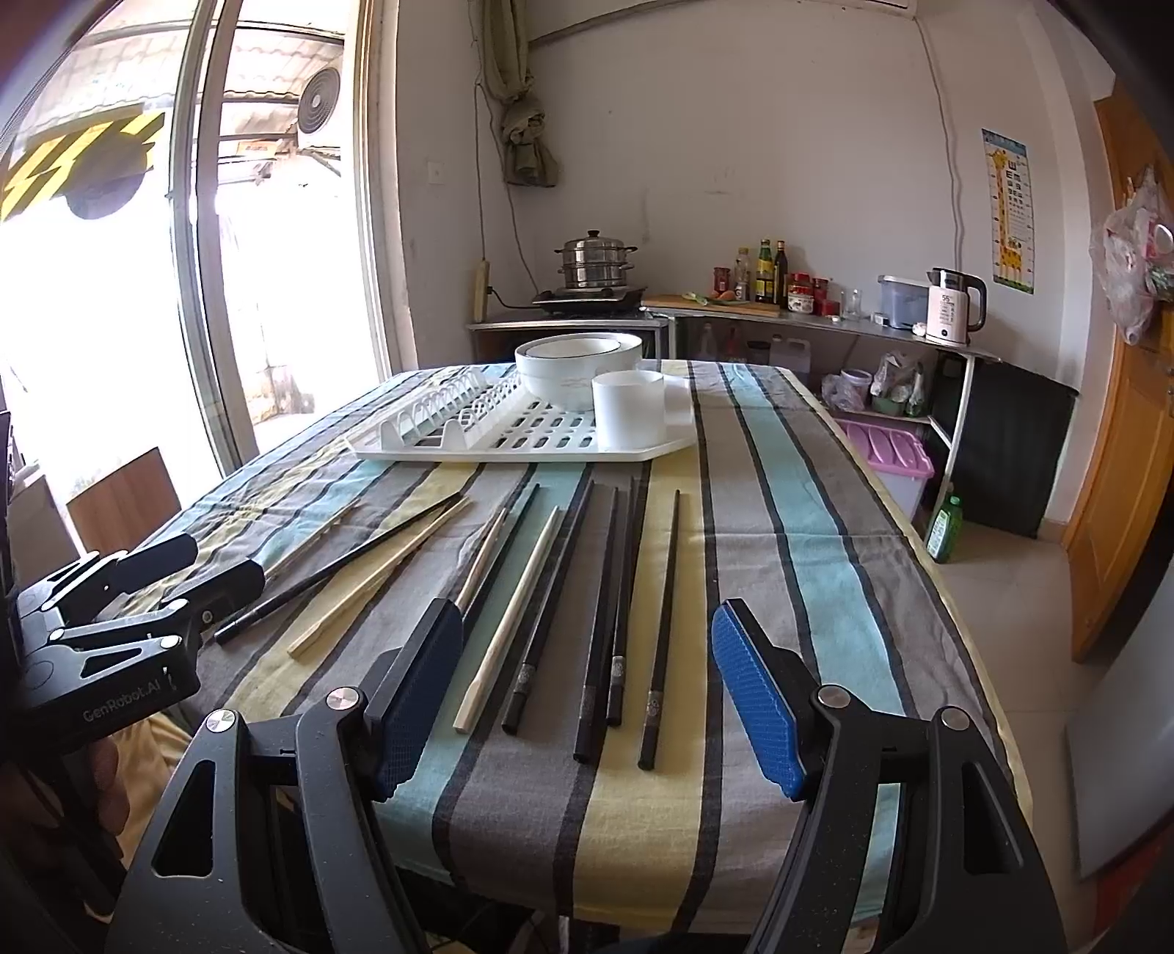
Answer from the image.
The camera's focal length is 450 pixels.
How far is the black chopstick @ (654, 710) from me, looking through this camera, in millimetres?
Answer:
185 mm
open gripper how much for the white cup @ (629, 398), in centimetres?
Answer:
6.4 cm
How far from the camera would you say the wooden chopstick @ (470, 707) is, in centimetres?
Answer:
19.1 cm
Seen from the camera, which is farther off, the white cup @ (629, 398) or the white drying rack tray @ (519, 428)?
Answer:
the white drying rack tray
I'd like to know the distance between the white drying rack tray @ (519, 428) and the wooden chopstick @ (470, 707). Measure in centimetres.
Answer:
35.1 cm
